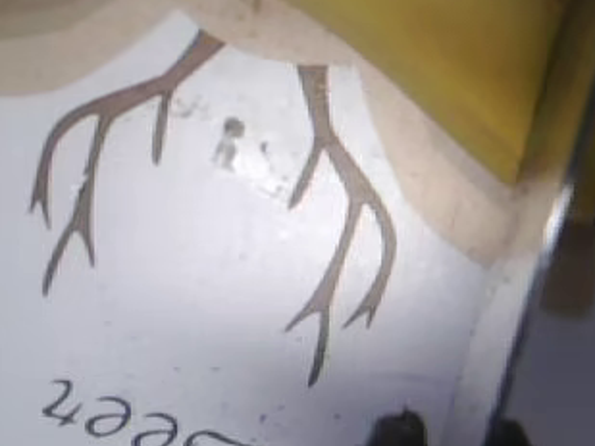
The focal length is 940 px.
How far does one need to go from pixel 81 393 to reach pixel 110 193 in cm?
3.9

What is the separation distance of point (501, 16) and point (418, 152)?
0.123ft

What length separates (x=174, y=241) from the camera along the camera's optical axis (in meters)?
0.180

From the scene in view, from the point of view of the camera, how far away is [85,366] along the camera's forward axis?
18.6 centimetres

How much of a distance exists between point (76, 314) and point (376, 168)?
0.064 metres

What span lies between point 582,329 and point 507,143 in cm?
4.3

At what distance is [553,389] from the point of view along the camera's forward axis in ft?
0.549

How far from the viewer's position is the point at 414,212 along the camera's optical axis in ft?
0.554

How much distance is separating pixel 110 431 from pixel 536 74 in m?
0.106

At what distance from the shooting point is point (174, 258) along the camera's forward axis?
7.09 inches

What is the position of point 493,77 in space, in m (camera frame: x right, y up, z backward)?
(0.029, 0.022, -0.138)

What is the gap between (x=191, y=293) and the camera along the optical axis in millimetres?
180

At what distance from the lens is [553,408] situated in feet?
0.550

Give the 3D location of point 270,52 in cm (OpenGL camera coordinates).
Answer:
(-0.5, 3.0, -17.2)

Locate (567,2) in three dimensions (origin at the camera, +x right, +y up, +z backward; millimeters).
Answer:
(40, 33, -138)

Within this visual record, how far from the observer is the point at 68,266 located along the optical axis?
18.5 cm

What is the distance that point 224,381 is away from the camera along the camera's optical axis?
0.180 m

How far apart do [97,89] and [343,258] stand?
0.054 m
